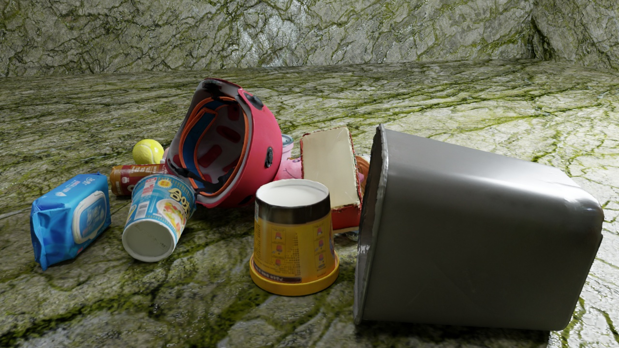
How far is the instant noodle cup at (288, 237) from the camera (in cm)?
57.0
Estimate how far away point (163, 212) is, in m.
0.593
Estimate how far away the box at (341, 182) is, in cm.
68.2
